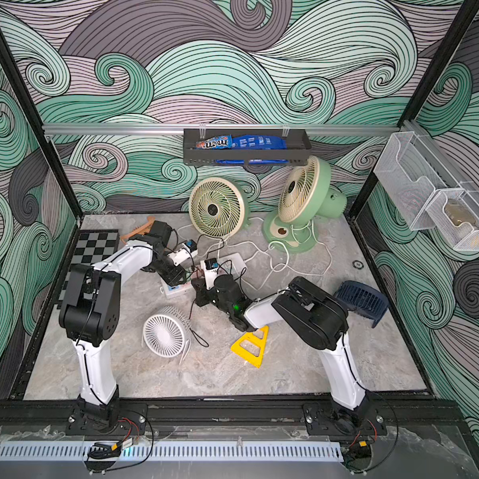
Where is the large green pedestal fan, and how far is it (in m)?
(307, 196), 0.876 m
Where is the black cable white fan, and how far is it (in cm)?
(166, 333), 79.7 cm
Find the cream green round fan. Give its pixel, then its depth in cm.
(219, 207), 105.2 cm
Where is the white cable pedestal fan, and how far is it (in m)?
(291, 229), 1.104 m
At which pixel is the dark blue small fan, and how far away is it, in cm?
(369, 302), 83.0 cm
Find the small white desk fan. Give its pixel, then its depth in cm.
(165, 332), 79.9 cm
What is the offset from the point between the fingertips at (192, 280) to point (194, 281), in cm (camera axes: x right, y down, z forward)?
1.0, -0.1, -2.5
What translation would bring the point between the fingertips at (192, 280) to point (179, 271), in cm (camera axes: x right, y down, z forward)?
-3.5, -4.6, -11.4
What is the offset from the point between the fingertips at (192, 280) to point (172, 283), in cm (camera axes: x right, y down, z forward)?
-5.5, -0.9, -11.6
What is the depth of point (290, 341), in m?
0.886
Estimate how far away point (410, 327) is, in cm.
94.4
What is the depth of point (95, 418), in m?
0.650
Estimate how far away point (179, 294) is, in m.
0.973
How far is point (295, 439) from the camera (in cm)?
72.2
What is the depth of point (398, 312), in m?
0.996
